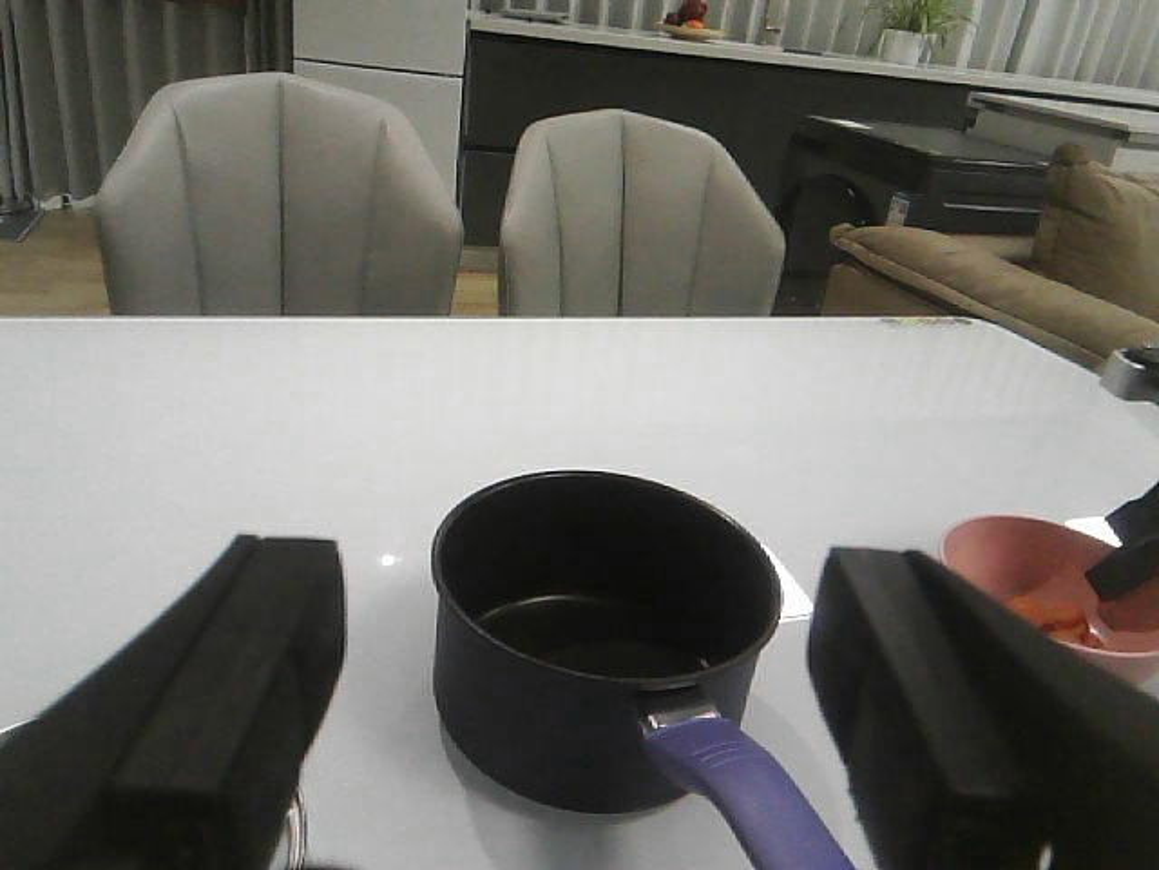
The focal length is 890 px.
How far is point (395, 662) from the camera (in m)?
0.479
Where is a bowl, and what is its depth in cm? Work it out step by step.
Position in the image: (1024, 560)
Endpoints: (1044, 614), (1094, 538)
Size in pixels = sqrt((1094 - 1044)^2 + (614 - 538)^2) = 91 px
Physical size ≈ 5.7 cm
Distance = focal length * physical size / size in pixels = 890 * 5.7 / 91 = 55.7 cm
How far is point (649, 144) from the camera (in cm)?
145.7
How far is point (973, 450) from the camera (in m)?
0.813
